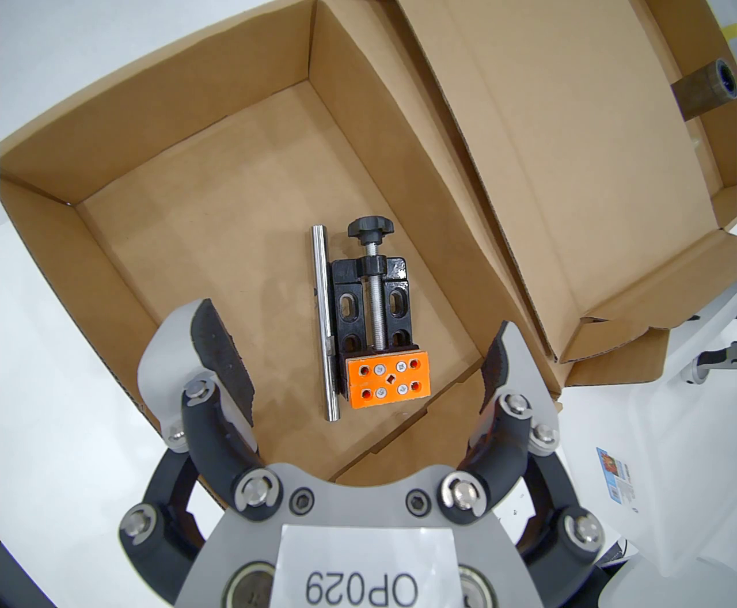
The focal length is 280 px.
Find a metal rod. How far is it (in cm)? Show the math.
Position in the image: (318, 231)
Opposite edges: (317, 224), (333, 421)
Span in pixels = √((333 − 317)² + (421 − 224)²) = 198 px
Actual span ≈ 15.0 cm
Distance from the camera = focal length × actual span / span in pixels = 280 × 15.0 / 198 = 21.2 cm
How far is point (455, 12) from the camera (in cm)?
19.2
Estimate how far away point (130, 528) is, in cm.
6.1
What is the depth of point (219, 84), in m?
0.174
